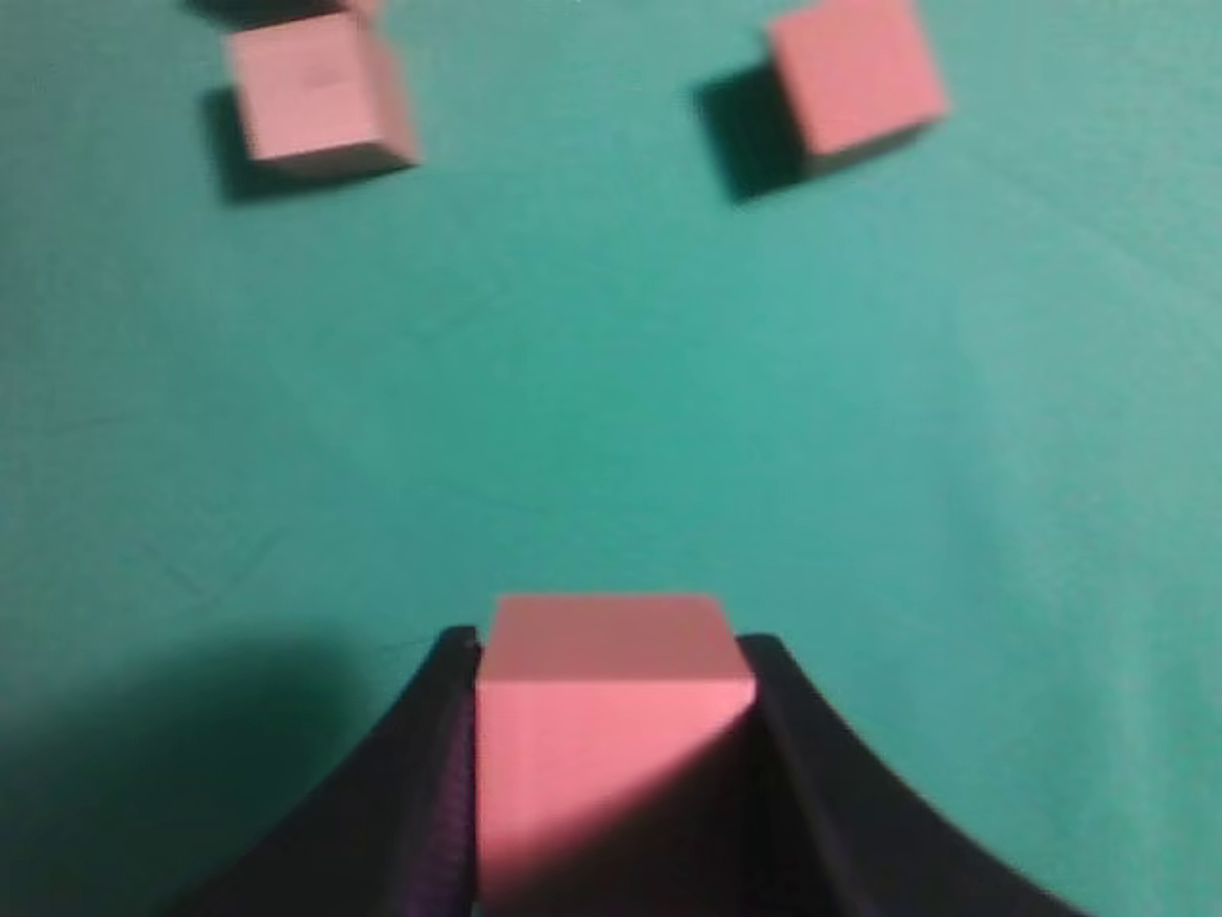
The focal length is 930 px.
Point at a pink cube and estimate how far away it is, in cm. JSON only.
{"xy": [319, 94], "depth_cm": 21.8}
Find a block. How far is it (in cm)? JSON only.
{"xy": [613, 698], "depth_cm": 10.1}
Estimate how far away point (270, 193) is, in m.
0.252
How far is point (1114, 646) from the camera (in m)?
0.240
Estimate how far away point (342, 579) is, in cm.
25.9
